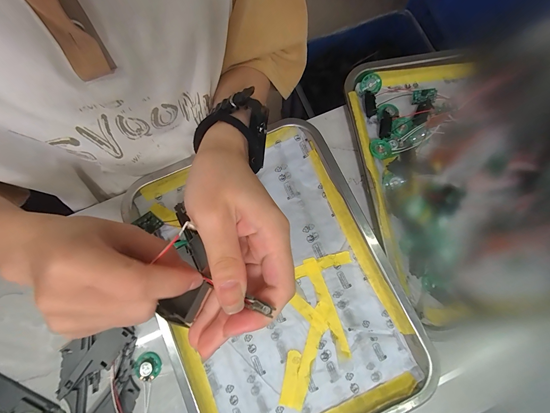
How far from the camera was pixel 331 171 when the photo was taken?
320 millimetres

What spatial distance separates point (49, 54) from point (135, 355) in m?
0.297

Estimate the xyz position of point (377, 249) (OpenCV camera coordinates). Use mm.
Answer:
(119, 50, 297)

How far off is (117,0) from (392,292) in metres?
0.352

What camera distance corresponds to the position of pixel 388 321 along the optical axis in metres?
0.299

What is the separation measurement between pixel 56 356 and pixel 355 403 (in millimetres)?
340

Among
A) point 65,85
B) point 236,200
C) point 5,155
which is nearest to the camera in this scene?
point 236,200

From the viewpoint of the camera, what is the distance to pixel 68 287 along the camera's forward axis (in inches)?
4.88

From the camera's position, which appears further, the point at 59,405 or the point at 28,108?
the point at 59,405

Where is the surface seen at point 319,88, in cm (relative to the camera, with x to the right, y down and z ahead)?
(17.2, -45.8, 99.4)

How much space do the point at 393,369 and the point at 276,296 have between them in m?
0.240

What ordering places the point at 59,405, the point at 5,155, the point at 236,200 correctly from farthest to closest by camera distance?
1. the point at 59,405
2. the point at 5,155
3. the point at 236,200

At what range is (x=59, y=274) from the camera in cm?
12.3

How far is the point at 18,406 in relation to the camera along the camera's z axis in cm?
27.5

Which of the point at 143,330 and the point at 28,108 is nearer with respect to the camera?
the point at 28,108

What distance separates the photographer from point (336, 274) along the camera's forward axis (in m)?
0.309

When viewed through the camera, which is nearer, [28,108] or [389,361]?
[28,108]

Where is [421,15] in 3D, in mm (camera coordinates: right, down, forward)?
(540, -703, 952)

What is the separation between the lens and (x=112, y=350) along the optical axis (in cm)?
28.5

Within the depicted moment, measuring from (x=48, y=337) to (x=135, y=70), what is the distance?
0.314m

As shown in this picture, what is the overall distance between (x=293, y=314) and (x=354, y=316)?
0.072 metres

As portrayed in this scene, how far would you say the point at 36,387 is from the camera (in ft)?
0.917

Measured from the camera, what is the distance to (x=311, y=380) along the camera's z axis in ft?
0.932
